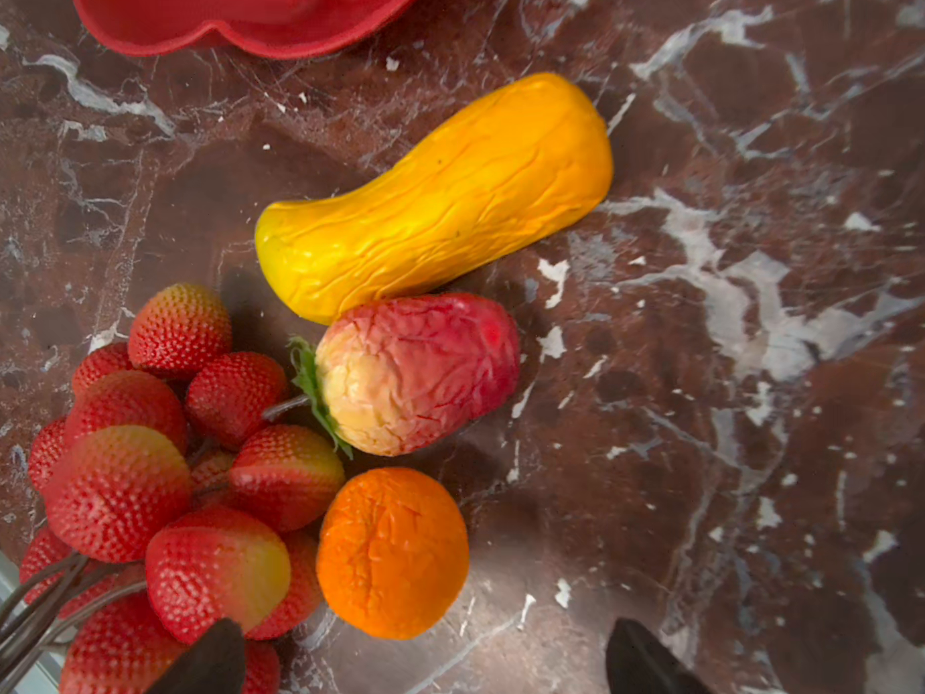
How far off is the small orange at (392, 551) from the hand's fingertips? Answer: From the fingertips, the distance to the small orange at (392, 551) comes to 4.3 cm.
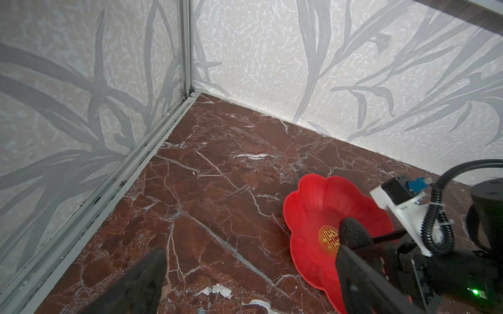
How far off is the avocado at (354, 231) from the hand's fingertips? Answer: From the fingertips, the distance to the avocado at (354, 231) comes to 30.2 cm.
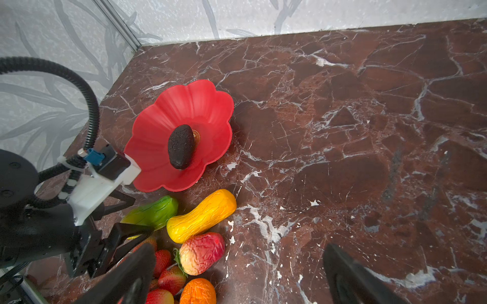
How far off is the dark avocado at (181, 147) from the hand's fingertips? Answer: From the fingertips, the distance to the dark avocado at (181, 147) comes to 27.6 cm.
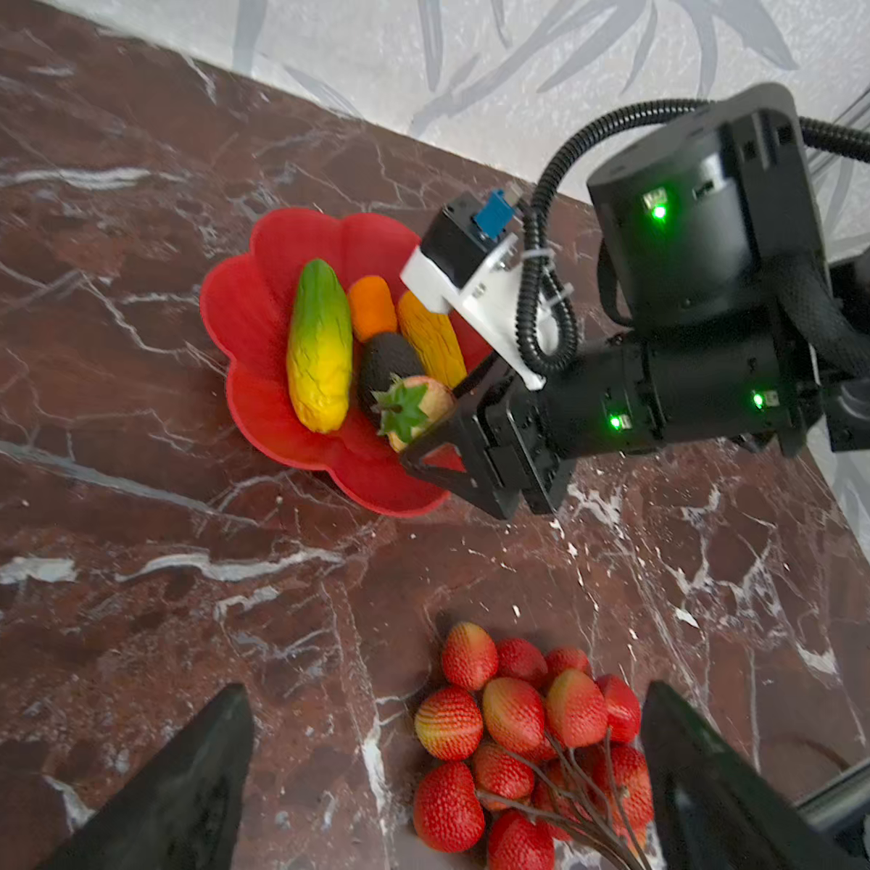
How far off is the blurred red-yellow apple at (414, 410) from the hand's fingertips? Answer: From the fingertips, the distance to the blurred red-yellow apple at (414, 410) comes to 22.3 cm.
